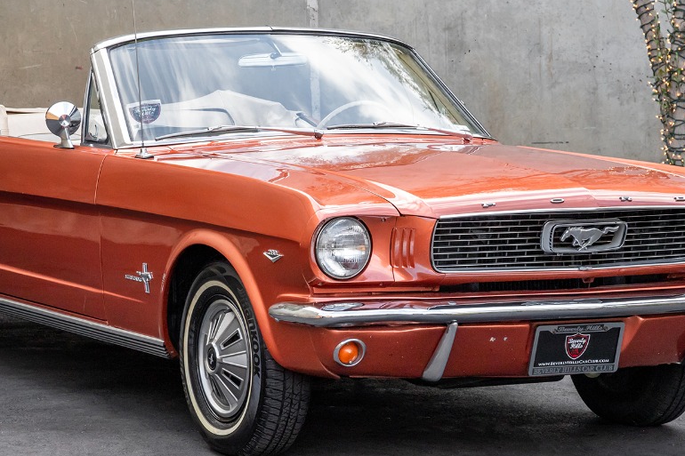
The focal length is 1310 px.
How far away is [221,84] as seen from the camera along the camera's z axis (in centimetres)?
511

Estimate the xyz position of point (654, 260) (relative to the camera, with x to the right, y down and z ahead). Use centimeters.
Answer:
(101, 11, 426)

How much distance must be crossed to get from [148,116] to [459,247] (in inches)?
63.2

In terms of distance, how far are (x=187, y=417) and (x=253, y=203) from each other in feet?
4.28

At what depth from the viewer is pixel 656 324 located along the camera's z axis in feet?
13.6

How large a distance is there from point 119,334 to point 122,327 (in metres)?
0.03

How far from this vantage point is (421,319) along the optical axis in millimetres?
3824

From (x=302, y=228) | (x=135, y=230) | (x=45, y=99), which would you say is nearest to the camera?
(x=302, y=228)

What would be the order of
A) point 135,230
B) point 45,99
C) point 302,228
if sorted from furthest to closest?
point 45,99 > point 135,230 > point 302,228

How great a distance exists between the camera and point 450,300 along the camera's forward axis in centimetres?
394

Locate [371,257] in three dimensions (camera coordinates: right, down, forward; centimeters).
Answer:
(9, 9, 390)

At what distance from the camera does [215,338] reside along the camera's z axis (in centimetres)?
442

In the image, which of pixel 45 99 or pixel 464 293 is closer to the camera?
pixel 464 293

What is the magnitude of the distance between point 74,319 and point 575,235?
210cm

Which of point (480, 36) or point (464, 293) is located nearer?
point (464, 293)

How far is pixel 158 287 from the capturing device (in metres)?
4.62

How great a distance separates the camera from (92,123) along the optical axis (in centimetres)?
519

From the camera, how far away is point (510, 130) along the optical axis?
44.0ft

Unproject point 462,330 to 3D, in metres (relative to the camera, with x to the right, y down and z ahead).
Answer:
(0.36, 0.30, 3.89)

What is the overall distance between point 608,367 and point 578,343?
0.51 ft

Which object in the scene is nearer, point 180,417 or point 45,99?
point 180,417

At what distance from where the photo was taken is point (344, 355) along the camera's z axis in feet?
12.7

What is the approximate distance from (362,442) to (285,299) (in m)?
0.93
